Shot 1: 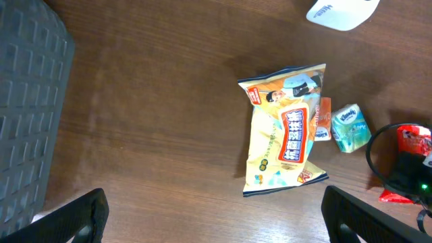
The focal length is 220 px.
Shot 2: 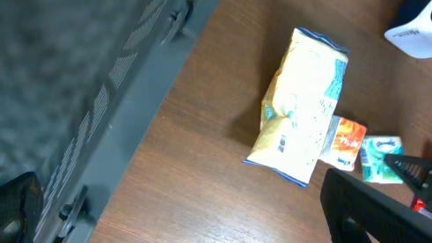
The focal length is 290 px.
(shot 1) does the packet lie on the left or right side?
Right.

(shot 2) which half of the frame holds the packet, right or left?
Right.

